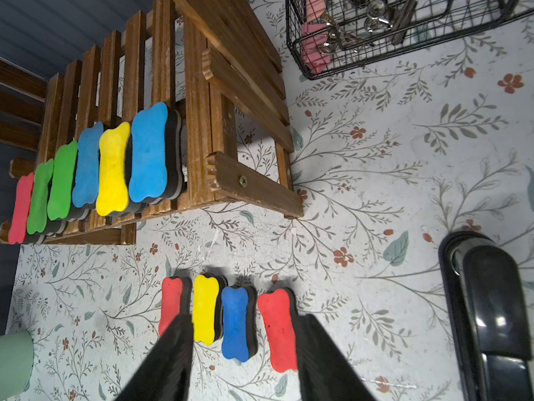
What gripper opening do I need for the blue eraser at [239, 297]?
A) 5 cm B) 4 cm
B) 4 cm

